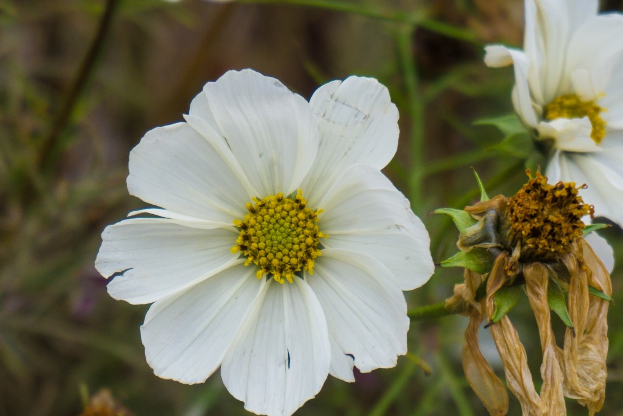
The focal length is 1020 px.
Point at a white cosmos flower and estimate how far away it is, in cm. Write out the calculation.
Location: (270, 240)
Edges: (236, 396), (301, 98)
Apparent span = √((301 − 236)² + (396 − 98)²) = 305 px
Actual span ≈ 6.3 cm
Depth = focal length × actual span ÷ apparent span = 1020 × 6.3 ÷ 305 = 21.1 cm
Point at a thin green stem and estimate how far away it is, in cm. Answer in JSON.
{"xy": [84, 68], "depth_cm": 28.4}
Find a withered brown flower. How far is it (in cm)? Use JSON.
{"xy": [550, 285], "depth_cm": 20.9}
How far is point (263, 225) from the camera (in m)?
0.220
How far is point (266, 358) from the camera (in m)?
0.212
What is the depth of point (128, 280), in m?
0.209
